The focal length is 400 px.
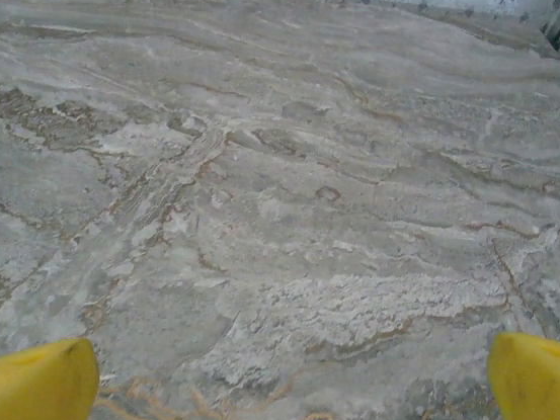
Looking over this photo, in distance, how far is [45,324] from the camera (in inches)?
6.79

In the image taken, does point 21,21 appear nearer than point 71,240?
No

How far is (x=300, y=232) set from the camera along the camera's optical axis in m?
0.214

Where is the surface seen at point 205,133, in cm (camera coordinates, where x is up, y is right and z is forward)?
(5.0, -4.9, 25.8)

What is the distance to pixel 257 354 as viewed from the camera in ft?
0.563

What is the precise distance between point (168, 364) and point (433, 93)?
10.73 inches

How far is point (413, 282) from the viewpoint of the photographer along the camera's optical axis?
200 mm

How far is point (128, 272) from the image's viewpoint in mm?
191

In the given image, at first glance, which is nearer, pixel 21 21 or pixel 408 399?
pixel 408 399

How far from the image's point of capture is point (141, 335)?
17.3 centimetres

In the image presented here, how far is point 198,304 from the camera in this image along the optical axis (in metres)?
0.184

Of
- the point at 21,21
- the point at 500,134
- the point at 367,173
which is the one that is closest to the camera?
the point at 367,173

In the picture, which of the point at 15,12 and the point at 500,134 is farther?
the point at 15,12

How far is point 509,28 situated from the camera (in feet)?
1.308

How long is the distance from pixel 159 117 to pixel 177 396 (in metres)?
0.176

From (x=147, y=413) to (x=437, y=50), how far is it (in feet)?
1.182

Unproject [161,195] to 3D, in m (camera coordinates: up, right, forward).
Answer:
(0.008, -0.066, 0.222)

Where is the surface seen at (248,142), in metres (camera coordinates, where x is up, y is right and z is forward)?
(0.044, -0.020, 0.256)

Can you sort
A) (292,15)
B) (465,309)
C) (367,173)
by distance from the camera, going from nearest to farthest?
1. (465,309)
2. (367,173)
3. (292,15)

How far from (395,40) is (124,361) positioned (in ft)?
1.112

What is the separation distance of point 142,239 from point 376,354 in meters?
0.127

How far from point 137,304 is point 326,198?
11.6cm

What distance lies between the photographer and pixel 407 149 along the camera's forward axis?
0.869ft
